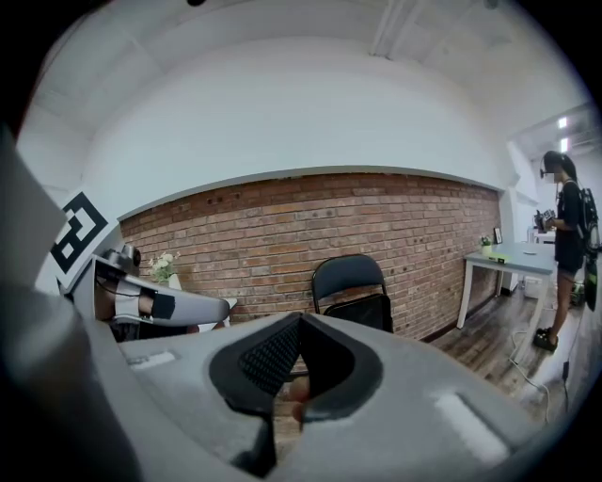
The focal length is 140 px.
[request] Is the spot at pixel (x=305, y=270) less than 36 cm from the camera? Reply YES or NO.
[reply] NO.
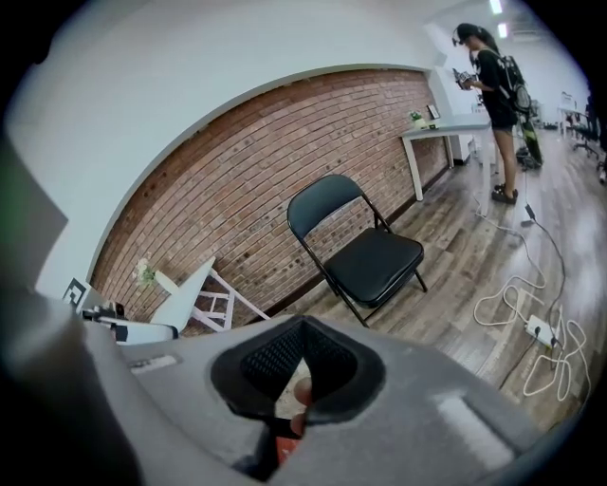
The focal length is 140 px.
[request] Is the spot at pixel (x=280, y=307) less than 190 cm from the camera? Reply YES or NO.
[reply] YES.
